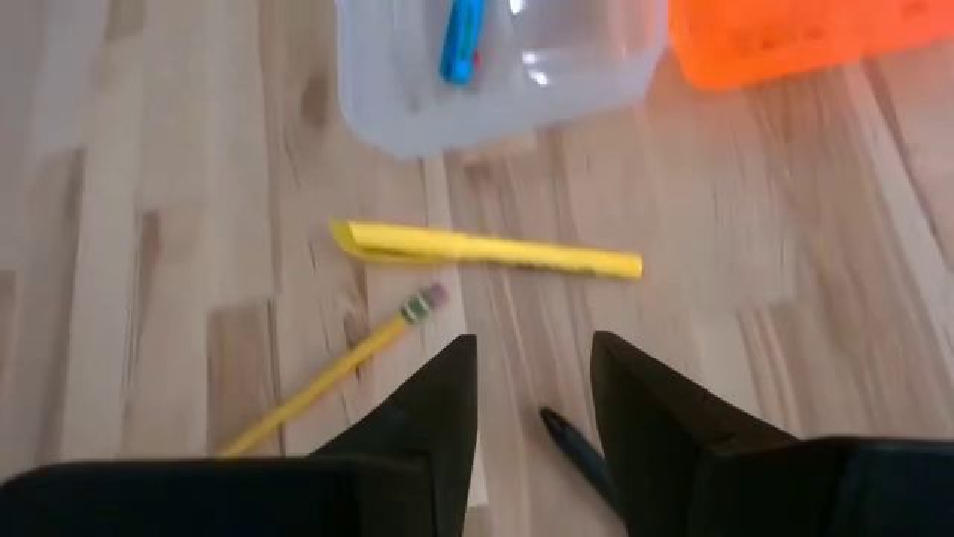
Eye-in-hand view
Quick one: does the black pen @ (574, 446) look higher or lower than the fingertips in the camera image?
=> lower
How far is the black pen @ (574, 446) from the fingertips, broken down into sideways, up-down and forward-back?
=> right by 2.2 centimetres, down by 6.8 centimetres and forward by 4.8 centimetres
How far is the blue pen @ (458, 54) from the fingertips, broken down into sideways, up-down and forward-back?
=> left by 2.3 centimetres, up by 7.0 centimetres and forward by 14.4 centimetres
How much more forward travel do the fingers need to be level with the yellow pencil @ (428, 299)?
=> 9.4 centimetres
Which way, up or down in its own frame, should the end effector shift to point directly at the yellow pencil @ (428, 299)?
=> down
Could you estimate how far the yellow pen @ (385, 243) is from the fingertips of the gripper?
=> 12.2 centimetres
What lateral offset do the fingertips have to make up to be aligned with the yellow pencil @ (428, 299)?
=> left by 3.5 centimetres
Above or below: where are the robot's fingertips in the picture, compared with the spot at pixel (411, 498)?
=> above
